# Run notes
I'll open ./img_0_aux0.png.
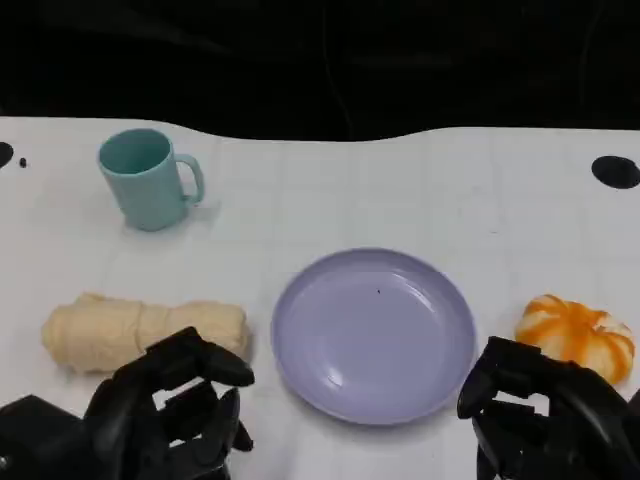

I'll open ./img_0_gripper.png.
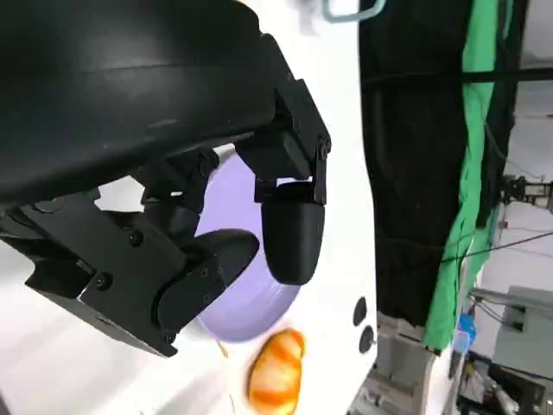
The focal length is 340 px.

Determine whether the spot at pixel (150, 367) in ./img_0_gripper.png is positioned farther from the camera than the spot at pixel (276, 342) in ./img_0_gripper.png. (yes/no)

no

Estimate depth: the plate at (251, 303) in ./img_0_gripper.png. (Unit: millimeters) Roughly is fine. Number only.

368

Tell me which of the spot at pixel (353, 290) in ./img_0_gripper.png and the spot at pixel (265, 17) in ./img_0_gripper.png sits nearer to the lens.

spot at pixel (265, 17) in ./img_0_gripper.png

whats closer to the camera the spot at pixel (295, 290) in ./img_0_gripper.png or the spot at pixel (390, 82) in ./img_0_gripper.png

spot at pixel (295, 290) in ./img_0_gripper.png

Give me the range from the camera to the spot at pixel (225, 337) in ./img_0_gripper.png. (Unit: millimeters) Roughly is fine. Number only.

313

